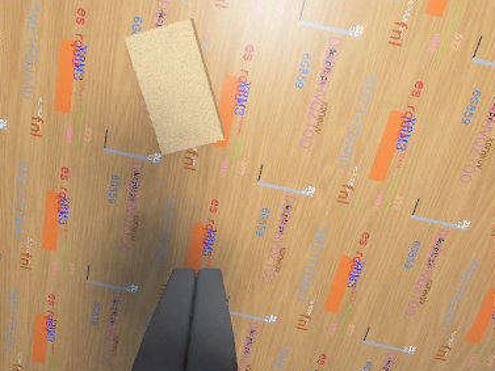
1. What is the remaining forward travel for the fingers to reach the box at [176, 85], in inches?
about 9.7 in
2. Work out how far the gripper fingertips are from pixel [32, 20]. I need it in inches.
about 13.5 in
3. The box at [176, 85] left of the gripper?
yes
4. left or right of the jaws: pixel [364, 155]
right
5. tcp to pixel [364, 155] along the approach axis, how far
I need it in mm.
about 250 mm
